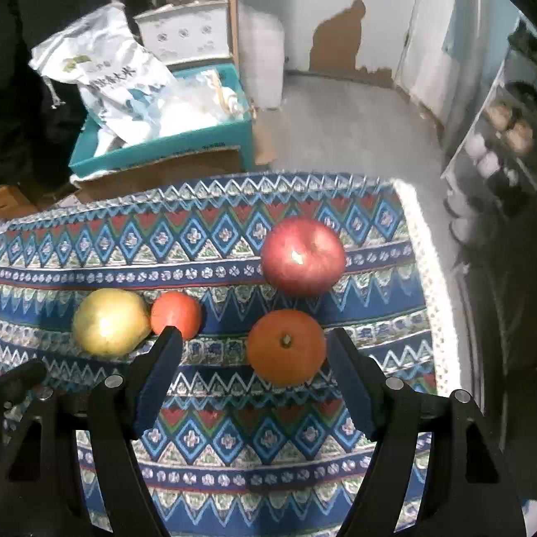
Input: Quick check: width of the apple near (304, 262) (inches)?
Output: 2.7
Input: For the log: distance between the apple near (304, 262) and the small red-orange fruit near (176, 314) (inches)?
Output: 4.4
Input: Q: distance between the yellow-green fruit near (110, 322) and the orange near (286, 347) (inches)?
Output: 5.7
